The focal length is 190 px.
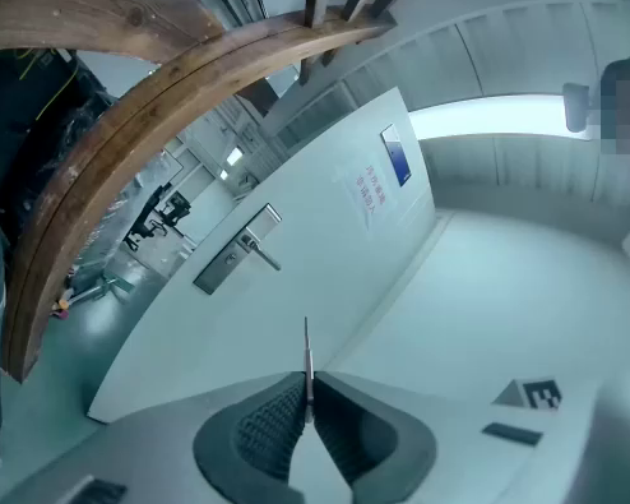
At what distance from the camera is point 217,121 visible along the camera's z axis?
3096mm

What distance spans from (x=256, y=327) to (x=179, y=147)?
16.995 feet

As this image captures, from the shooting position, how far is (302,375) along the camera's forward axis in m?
0.090

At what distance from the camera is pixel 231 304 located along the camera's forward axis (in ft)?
1.997

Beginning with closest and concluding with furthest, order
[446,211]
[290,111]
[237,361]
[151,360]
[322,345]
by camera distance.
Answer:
[151,360], [237,361], [322,345], [446,211], [290,111]

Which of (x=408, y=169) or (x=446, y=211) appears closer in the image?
(x=408, y=169)

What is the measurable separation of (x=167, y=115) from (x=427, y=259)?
1.385 m

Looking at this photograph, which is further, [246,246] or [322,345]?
[322,345]

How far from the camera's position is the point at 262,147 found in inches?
121.07

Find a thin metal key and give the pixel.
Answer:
(307, 350)

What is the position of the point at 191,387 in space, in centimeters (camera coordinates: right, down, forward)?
(-49.0, 53.0, 56.8)

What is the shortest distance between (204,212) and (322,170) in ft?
15.171

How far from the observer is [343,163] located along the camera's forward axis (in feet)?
2.376

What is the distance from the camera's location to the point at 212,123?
3175mm

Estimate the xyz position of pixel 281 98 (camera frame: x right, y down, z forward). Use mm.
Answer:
(-339, -1659, 1800)

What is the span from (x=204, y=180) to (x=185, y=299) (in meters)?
4.890

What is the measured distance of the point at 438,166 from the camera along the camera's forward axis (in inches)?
60.67

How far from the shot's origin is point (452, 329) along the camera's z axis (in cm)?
81.0
